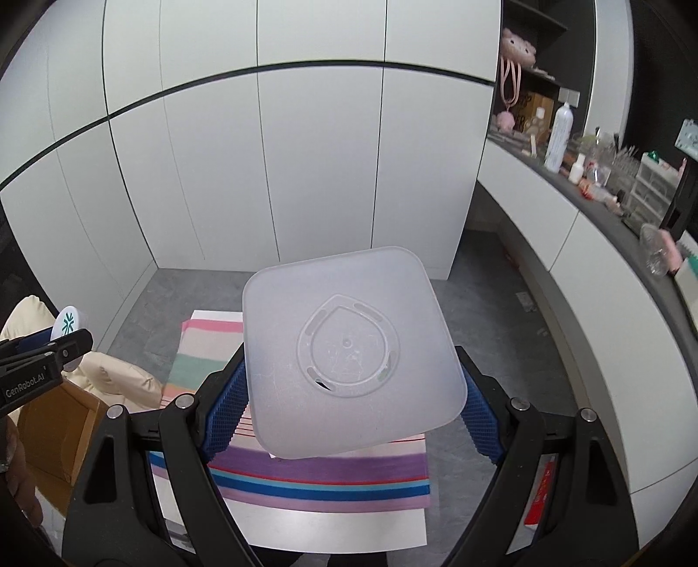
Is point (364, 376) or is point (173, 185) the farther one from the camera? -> point (173, 185)
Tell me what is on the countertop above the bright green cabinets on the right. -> The cabinets are white; bottles and containers sit on top.
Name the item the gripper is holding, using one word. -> Lid
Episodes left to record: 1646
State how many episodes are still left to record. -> 1646 episodes
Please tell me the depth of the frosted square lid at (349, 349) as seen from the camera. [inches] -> 3.8
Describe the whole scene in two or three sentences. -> A gripper with black arms and blue pads holds a translucent plastic lid above a white table covered with a striped cloth. Tall white cabinets line the far wall over a grey floor. On the right, a dark countertop is cluttered with bottles, containers and other small items.
